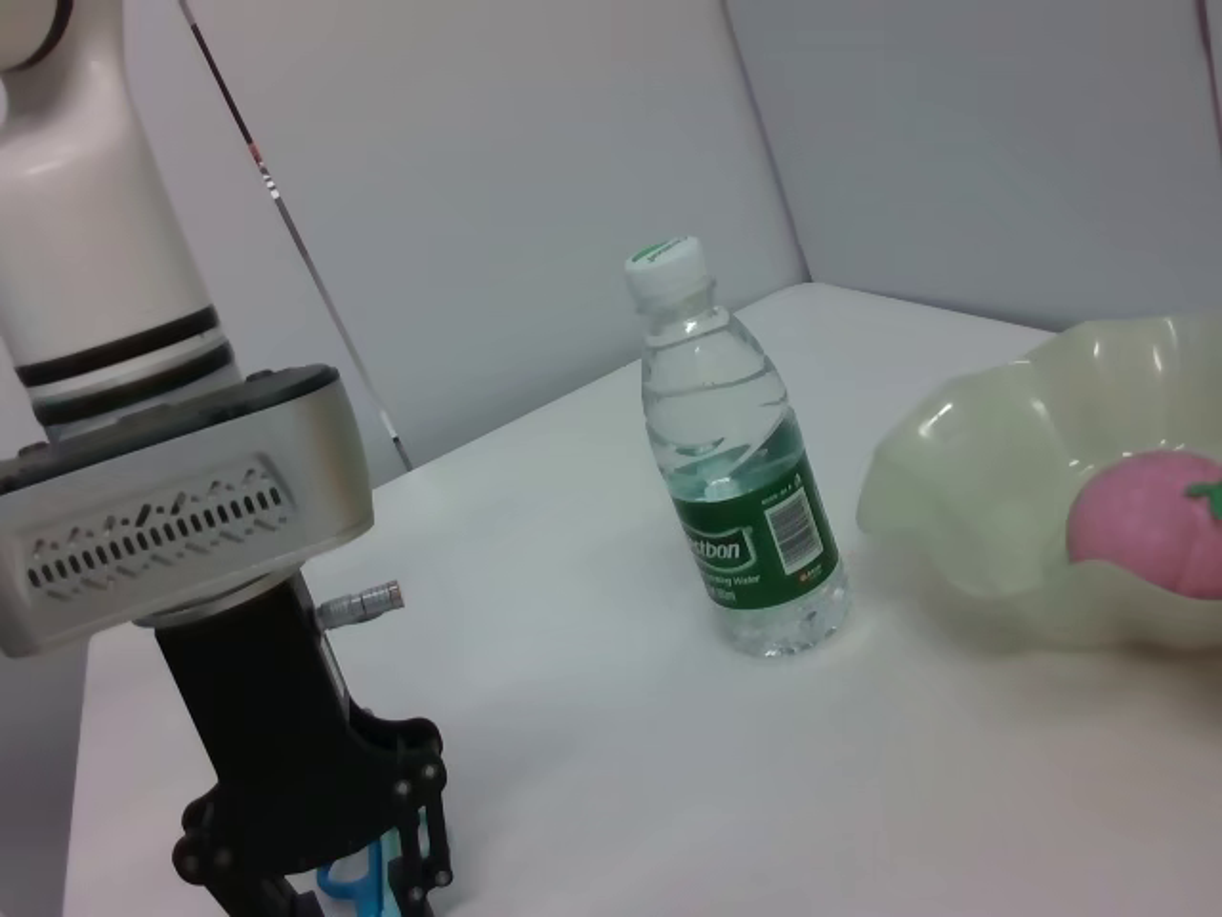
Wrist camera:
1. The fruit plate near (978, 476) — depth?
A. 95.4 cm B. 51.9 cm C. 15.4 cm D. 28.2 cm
B
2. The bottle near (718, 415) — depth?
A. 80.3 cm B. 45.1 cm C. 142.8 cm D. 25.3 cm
B
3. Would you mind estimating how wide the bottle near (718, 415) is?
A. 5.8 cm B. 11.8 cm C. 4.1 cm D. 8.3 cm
A
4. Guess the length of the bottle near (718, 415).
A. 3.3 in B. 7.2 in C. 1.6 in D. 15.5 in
B
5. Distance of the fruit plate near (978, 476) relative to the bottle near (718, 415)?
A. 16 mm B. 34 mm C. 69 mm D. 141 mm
D
